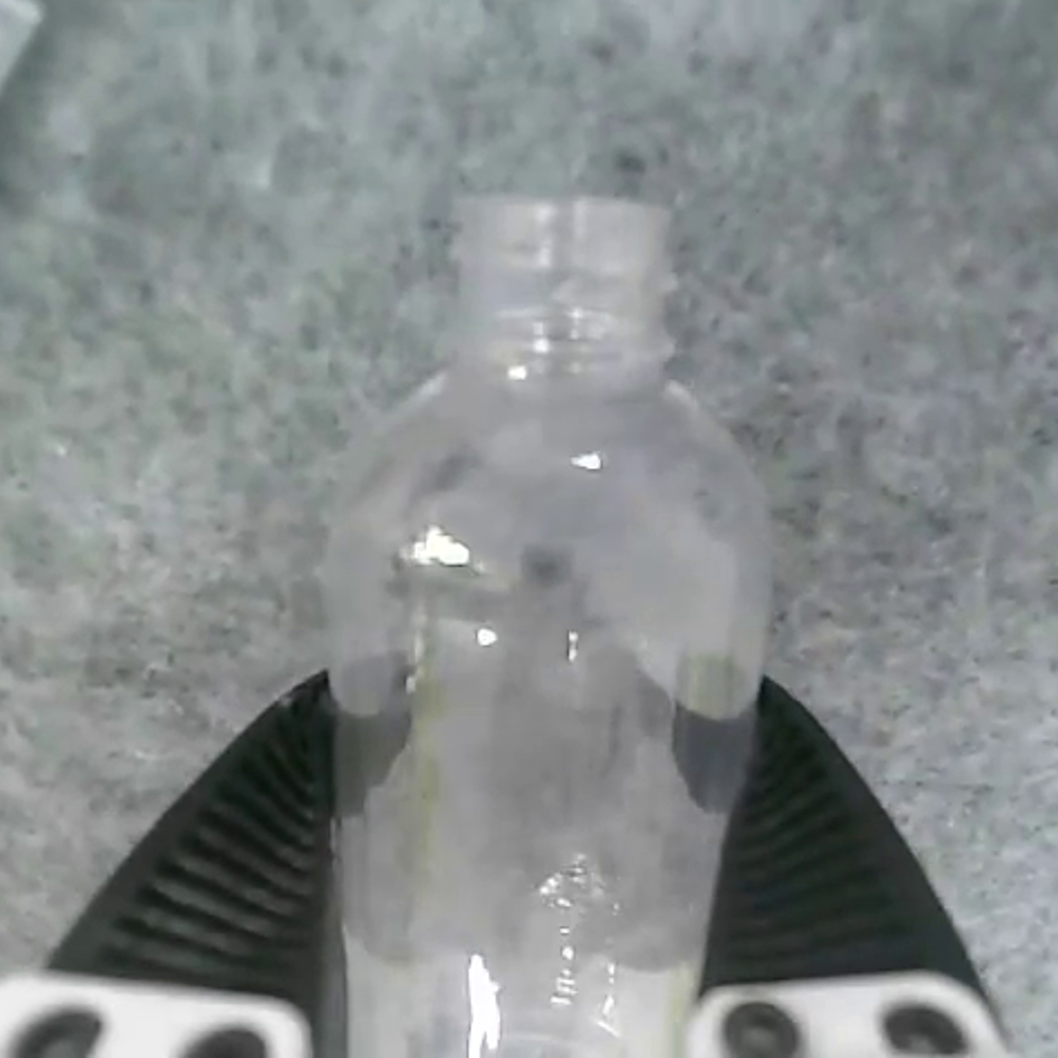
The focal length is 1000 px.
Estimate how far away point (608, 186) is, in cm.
11.0
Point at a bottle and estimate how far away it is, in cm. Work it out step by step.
Location: (547, 565)
Opposite edges: (326, 628), (764, 628)
Size in the image = 764 - 326 = 438 px
Physical size ~ 5.3 cm
Depth = focal length * physical size / size in the image = 1000 * 5.3 / 438 = 12.1 cm
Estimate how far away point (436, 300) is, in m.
0.111
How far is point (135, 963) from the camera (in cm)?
7.9
